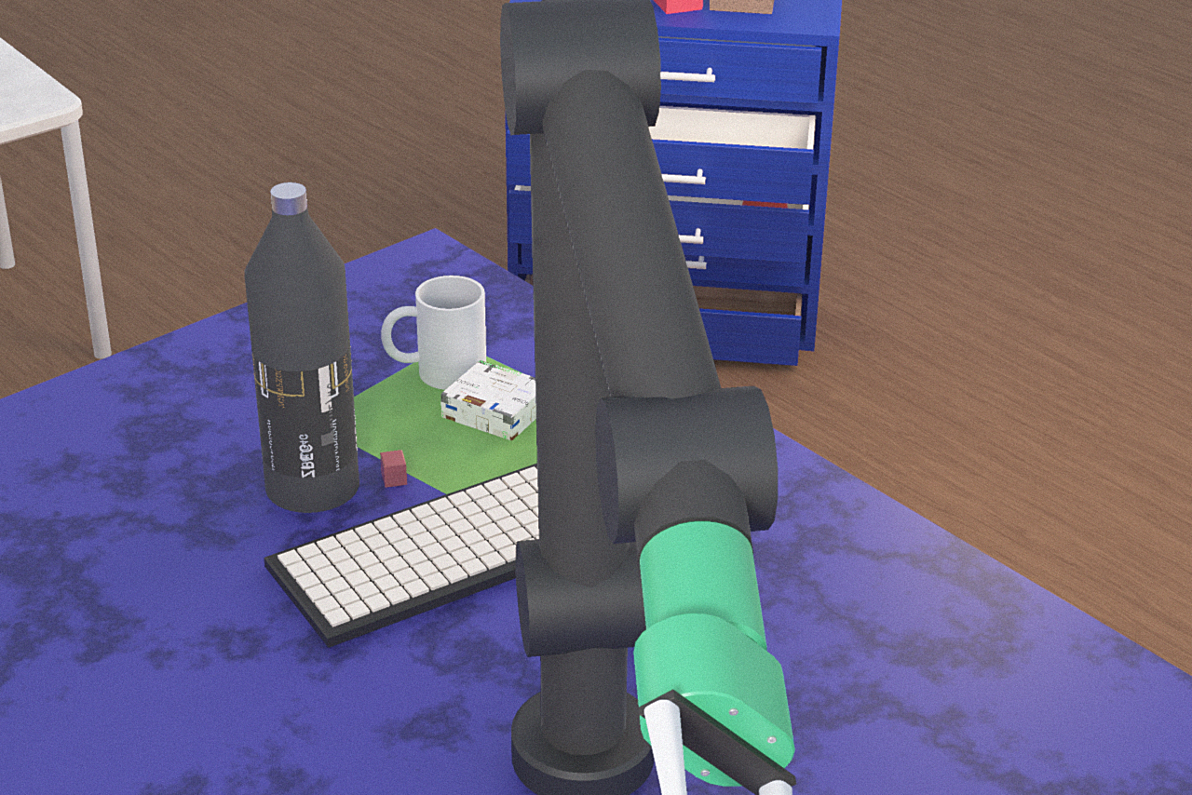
[request] Looking at this photo, what's the depth of the block at (393, 468)? Round it. Write numbers in words.
[reply] One hundred ninety-one centimetres
[request] I want to know how far the bottle at (302, 360) is from the mug at (443, 330). Round it. Write numbers in words.
[reply] Twenty-five centimetres
[request] Judging from the image, how far is the block at (393, 468) from pixel (1049, 705)? Round it. Write numbers in words.
[reply] Sixty-four centimetres
[request] distance camera the mug at (443, 330)
Round it. Write numbers in words.
[reply] Two hundred two centimetres
